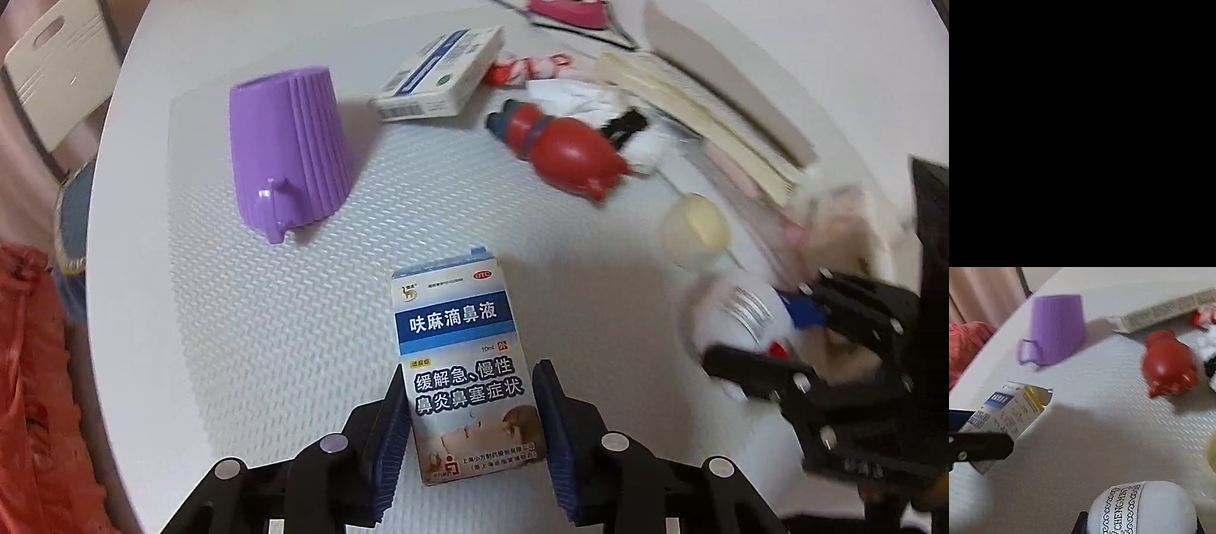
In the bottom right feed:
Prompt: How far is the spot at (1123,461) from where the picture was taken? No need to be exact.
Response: about 0.17 m

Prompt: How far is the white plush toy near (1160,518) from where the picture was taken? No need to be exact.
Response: about 0.09 m

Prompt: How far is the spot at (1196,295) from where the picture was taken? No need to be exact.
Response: about 0.24 m

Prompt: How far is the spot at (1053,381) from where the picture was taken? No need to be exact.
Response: about 0.26 m

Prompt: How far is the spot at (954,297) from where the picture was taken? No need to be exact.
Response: about 1.53 m

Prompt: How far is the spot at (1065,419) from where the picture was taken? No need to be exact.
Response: about 0.21 m

